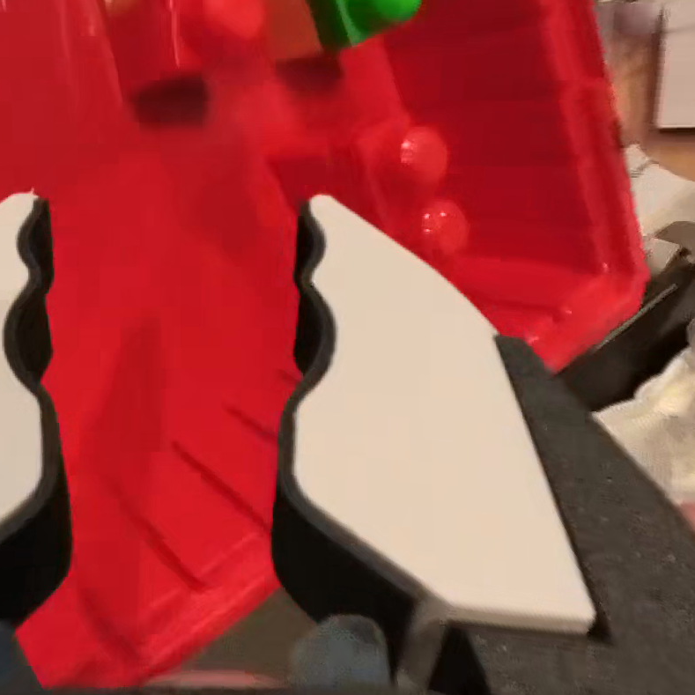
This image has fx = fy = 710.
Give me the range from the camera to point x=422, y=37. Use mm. 340 mm
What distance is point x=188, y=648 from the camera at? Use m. 0.245 m
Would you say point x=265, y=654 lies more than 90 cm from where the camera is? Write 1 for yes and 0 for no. 0
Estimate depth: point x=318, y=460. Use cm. 7.9 cm
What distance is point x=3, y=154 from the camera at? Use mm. 254 mm
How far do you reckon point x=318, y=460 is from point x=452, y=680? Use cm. 2.2 cm
